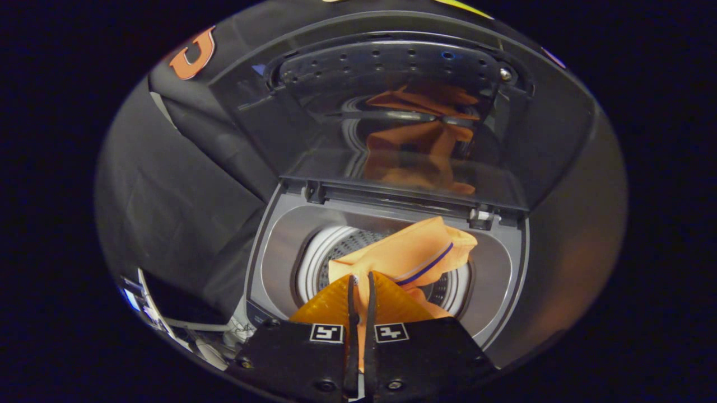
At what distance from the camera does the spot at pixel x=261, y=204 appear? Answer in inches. About 41.0 inches.
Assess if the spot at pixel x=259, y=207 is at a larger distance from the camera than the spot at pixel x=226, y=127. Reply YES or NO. YES.
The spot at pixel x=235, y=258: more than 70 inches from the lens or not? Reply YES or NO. NO.
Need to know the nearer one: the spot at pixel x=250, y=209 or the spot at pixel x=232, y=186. The spot at pixel x=232, y=186.
